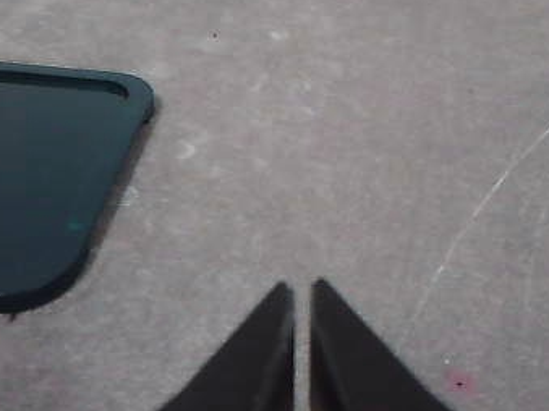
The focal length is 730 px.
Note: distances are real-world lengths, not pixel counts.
As the crow flies, the point at (425, 237) to the point at (486, 296) is 0.038 m.
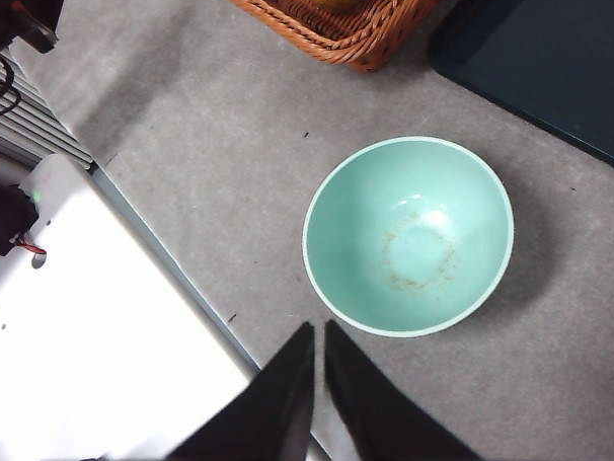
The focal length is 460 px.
As the crow flies, the point at (591, 203) to the point at (570, 455) is 0.145 m.
